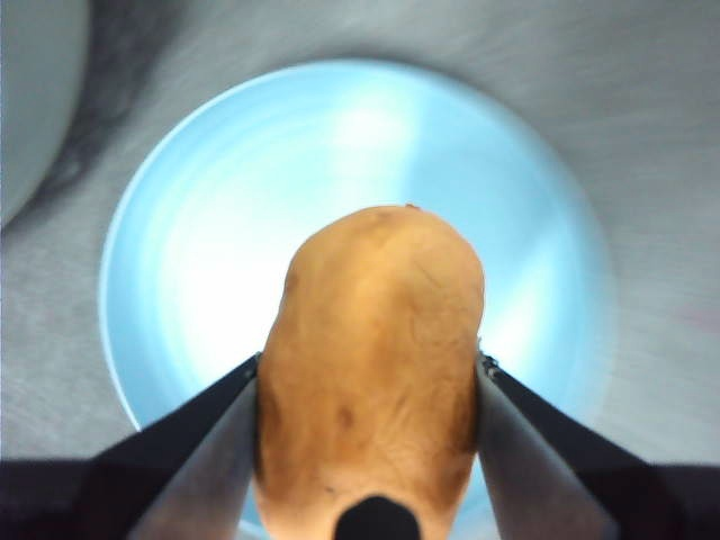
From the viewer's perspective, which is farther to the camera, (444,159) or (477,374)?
(444,159)

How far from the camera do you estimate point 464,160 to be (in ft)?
0.706

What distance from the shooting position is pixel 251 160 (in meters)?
0.214

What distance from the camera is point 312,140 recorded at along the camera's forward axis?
0.704ft

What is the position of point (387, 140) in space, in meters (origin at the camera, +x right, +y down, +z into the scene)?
(0.008, -0.055, 0.215)

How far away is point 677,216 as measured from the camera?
229 mm

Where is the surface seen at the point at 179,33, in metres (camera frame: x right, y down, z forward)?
(-0.081, -0.101, 0.218)

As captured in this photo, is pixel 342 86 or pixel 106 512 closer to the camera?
pixel 106 512

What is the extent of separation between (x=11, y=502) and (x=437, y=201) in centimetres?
19.0

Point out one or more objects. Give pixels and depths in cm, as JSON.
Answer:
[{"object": "potato", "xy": [369, 359], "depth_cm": 10.0}, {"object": "light-blue plate", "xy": [203, 259], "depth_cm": 22.3}]

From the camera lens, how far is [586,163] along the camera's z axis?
0.740 ft

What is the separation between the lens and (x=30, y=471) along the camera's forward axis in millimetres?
56

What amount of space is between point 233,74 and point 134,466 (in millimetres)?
188

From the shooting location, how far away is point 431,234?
11.3 centimetres

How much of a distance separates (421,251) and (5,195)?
0.536 feet

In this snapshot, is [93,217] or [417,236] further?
[93,217]

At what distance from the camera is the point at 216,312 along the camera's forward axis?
227 mm
